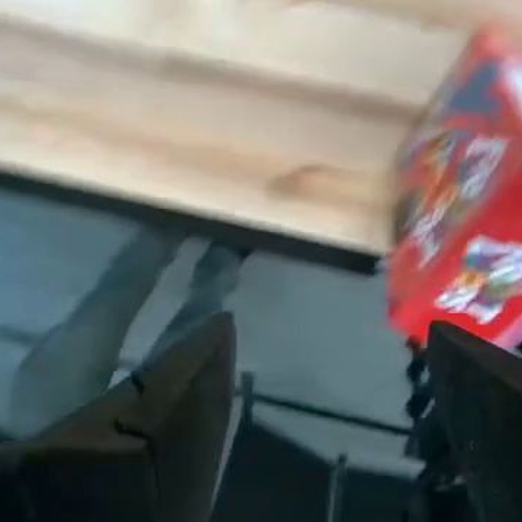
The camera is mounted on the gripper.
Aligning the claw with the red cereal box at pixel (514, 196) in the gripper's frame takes 4.8 cm right and 2.9 cm up.
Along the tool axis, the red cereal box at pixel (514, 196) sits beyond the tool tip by 2.5 cm.
